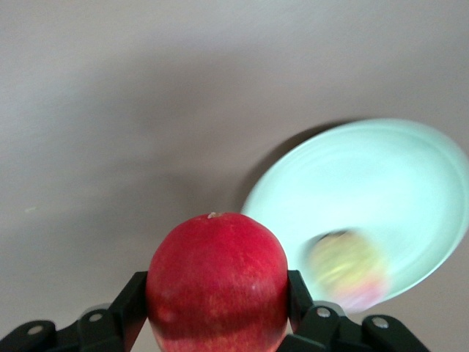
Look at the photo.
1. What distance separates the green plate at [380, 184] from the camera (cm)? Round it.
around 29 cm
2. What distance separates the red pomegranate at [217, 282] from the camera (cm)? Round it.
around 12 cm
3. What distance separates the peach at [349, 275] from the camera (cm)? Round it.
around 27 cm
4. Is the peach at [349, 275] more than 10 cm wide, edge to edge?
no
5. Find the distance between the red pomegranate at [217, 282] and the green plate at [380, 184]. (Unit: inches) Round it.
around 9 in
